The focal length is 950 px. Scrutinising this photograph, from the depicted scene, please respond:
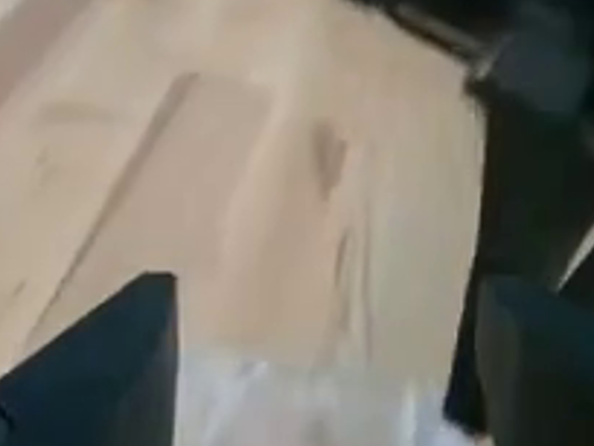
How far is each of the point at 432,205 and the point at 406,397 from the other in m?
0.09

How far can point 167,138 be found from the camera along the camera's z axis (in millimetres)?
371

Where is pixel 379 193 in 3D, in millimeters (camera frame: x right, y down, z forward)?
(31, -12, 366)

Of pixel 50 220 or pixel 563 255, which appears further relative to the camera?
pixel 50 220

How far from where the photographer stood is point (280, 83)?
411 mm

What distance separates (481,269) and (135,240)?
147mm

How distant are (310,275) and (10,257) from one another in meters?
0.10

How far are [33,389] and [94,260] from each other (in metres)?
0.25

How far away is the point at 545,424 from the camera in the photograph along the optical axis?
90 mm

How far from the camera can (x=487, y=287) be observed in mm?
105

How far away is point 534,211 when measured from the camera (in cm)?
21.0

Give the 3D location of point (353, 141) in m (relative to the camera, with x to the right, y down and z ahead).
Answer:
(0.023, -0.034, 0.388)

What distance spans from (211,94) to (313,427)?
167 mm

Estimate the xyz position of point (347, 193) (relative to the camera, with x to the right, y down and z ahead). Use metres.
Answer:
(0.019, -0.012, 0.363)

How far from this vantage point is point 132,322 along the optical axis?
0.296ft

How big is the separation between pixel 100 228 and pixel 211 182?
0.160ft

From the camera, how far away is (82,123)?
36.9 cm

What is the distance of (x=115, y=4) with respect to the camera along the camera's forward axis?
17.34 inches

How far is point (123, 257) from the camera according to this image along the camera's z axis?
1.050 ft
